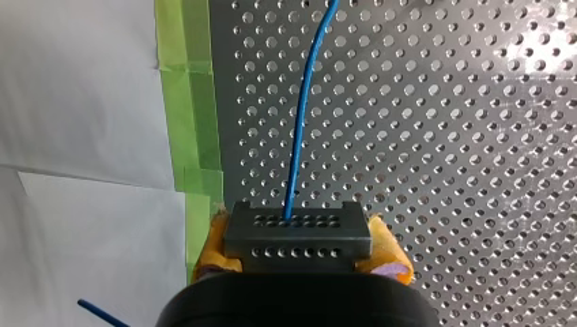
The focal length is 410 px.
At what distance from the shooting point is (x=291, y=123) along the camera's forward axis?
1.237 feet

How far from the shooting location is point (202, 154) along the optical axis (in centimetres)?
40.1

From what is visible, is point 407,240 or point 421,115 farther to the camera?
point 407,240

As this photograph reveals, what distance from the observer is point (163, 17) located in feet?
1.197

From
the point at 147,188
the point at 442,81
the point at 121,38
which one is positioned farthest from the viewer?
the point at 147,188

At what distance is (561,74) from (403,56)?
126 mm

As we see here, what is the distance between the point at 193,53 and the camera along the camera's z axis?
37.1 centimetres

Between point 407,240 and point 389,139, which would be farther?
point 407,240

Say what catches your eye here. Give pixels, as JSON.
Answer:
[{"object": "grey rectangular perforated connector", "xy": [297, 236]}]

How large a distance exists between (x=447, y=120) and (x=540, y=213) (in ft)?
0.397

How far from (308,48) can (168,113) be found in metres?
0.147

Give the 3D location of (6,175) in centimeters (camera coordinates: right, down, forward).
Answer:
(-31.9, 0.0, 46.1)

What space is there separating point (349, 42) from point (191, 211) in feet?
0.742

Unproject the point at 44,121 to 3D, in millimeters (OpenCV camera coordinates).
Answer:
(-254, -55, 425)

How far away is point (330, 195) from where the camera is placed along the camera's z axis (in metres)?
0.394

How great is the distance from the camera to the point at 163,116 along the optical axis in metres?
0.394

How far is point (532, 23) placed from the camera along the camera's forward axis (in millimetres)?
323

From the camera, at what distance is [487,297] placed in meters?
0.403
